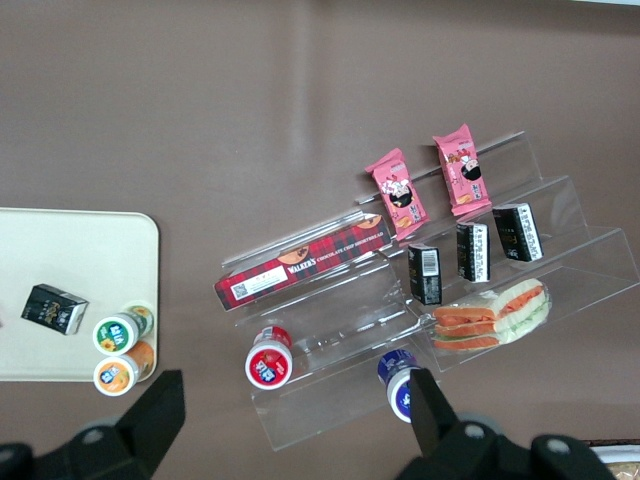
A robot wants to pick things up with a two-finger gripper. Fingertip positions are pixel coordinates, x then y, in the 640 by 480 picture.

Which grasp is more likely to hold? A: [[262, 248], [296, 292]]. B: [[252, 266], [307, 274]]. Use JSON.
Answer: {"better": "A", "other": "too_narrow"}

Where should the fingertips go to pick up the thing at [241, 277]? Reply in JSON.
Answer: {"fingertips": [[294, 238], [312, 282]]}

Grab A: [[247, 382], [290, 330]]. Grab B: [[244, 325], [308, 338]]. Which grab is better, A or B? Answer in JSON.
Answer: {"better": "A", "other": "slips"}

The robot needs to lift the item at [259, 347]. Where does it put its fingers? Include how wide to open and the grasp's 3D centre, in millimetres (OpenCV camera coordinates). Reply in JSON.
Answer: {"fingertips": [[240, 352], [299, 362]], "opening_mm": 74, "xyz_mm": [-67, 146, 480]}

